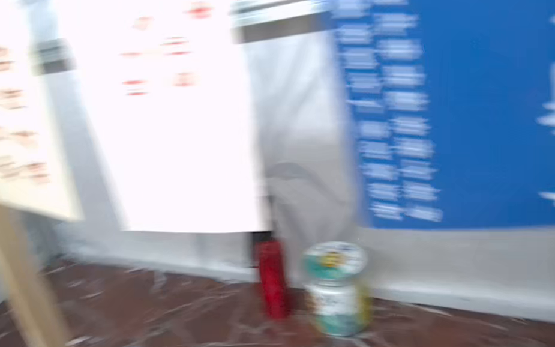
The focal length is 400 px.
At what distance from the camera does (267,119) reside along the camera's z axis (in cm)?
58.4

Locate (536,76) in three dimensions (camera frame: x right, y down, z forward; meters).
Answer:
(0.089, -0.031, 0.149)

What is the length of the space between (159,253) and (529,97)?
725 mm

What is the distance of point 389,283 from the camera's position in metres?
0.60

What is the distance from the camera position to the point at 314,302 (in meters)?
0.53

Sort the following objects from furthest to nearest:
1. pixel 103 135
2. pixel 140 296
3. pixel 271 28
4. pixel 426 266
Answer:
1. pixel 140 296
2. pixel 426 266
3. pixel 271 28
4. pixel 103 135

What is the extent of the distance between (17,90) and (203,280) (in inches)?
19.36

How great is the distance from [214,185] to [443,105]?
11.5cm

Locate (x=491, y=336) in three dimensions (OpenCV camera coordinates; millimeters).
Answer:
(250, 180, 496)

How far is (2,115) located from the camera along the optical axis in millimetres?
251

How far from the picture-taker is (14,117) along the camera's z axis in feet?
0.81

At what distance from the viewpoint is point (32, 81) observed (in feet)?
0.76

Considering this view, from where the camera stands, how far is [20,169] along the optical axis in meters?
0.27

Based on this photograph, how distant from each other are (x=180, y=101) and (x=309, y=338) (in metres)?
0.42

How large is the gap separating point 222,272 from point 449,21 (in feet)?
2.08

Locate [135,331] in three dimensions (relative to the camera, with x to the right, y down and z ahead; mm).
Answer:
(-216, 222, 591)

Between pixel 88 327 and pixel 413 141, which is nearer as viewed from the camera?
pixel 413 141

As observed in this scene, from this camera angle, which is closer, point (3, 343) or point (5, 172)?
point (5, 172)

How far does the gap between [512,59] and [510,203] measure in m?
0.05

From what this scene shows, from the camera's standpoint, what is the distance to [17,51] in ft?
0.74

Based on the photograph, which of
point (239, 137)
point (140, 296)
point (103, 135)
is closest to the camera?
point (239, 137)

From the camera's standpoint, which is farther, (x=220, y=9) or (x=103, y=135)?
(x=103, y=135)

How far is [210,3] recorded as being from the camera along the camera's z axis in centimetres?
17.4
